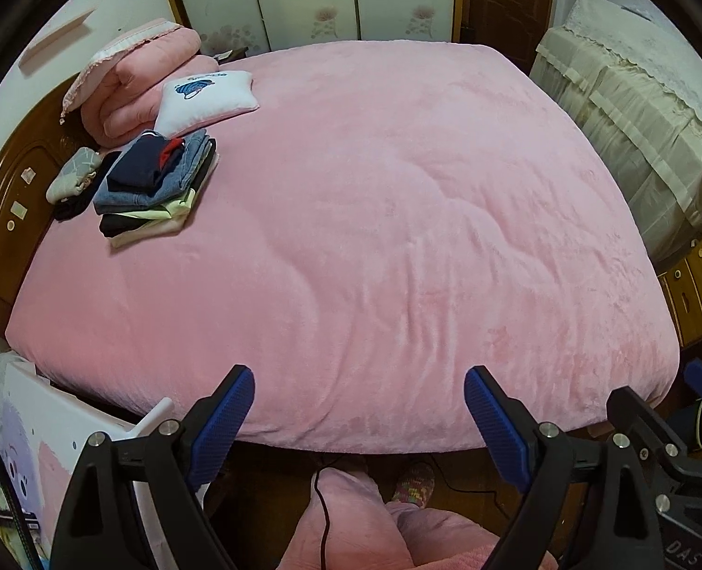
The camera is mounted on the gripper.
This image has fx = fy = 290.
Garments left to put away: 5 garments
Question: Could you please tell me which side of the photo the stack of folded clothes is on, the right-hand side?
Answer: No, it's on the left-hand side.

Question: Find the distance between the white cushion located at (x=208, y=99) and the camera. Measure in millimetres.
Answer: 746 millimetres.

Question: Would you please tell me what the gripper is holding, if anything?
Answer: The grippers aren't holding anything.

Question: Where along the depth axis is the pink bed cover located at (x=381, y=232), counting from the camera, in millimetres?
Answer: 503 millimetres.

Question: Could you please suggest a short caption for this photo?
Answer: Grippers facing a tidy bedroom

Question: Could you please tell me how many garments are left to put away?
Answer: There are 5 garments left to put away.

